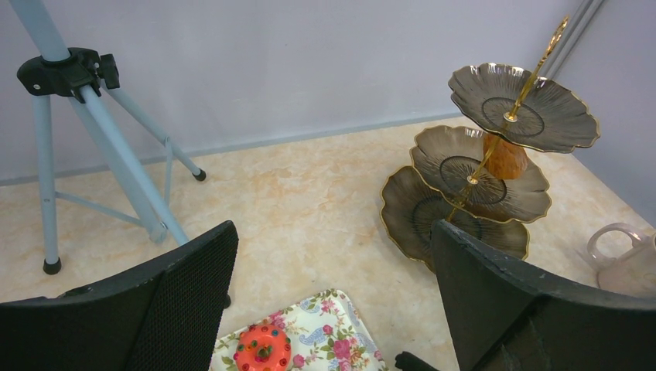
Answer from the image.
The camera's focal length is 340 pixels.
Of the spot at pixel (599, 240) and the spot at pixel (590, 28), the camera is closer to the spot at pixel (599, 240).
In the depth comparison of the spot at pixel (142, 313) and the spot at pixel (71, 115), the closer one is the spot at pixel (142, 313).
Relative to the camera, the spot at pixel (447, 59) sits at a depth of 710 mm.
For the spot at pixel (316, 44) versus the spot at pixel (591, 103), the deeper object is the spot at pixel (591, 103).
From the spot at pixel (447, 59) to the spot at pixel (71, 115) it is 706 mm.
Measured point to point, the spot at pixel (590, 28) and the spot at pixel (599, 240) are 465 mm apart.
